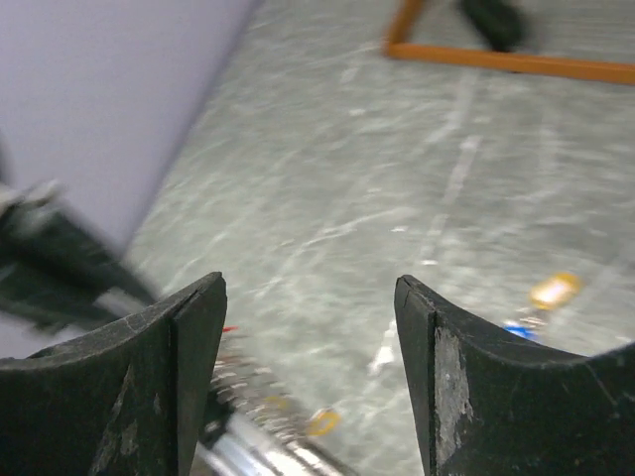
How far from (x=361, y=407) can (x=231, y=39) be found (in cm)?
72.0

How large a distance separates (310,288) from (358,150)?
21.1 cm

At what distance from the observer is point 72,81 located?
58.7 cm

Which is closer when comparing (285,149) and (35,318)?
(35,318)

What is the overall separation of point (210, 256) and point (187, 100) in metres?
0.331

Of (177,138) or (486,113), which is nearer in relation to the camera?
(486,113)

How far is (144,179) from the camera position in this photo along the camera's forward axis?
73.1cm

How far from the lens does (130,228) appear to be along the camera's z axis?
29.15 inches

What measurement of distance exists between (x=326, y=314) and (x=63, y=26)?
557 millimetres

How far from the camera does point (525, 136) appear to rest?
1.553ft

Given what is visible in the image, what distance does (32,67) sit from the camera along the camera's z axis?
54.2cm

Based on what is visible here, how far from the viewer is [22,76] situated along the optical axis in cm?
53.7

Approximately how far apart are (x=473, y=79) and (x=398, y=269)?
280 mm

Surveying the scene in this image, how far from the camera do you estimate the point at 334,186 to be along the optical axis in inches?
22.23

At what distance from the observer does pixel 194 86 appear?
753mm

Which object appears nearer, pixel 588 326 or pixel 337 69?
pixel 588 326

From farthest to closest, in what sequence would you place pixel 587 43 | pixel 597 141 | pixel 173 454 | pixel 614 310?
pixel 587 43 > pixel 597 141 > pixel 614 310 > pixel 173 454

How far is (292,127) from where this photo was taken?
2.081 feet

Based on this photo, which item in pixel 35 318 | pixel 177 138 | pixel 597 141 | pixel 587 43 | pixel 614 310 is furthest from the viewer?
pixel 177 138

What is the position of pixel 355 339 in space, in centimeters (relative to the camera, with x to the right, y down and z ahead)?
(3.8, 12.9, 48.0)

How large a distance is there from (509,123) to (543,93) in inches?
2.11

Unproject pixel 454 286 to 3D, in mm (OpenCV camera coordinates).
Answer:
(151, 59, 452)

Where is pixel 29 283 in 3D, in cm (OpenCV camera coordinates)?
(-16.3, 2.6, 21.3)
